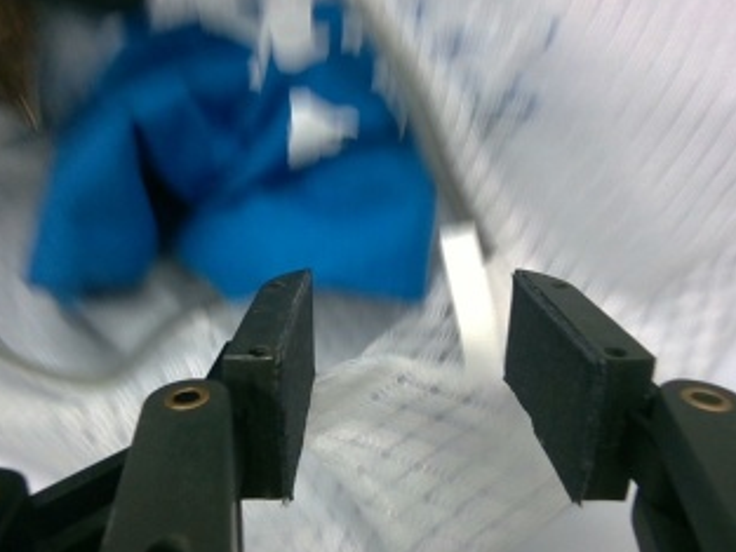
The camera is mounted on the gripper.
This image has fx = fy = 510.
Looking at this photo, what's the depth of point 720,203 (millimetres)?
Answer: I'd estimate 169 millimetres.
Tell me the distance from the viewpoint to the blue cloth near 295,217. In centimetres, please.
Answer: Roughly 15.1 centimetres.
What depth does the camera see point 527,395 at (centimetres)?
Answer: Estimated at 9.0 centimetres.
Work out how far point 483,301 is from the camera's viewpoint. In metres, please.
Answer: The depth is 0.152 metres.
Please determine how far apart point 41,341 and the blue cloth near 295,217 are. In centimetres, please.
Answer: approx 8.8 centimetres
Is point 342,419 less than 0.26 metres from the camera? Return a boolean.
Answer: true
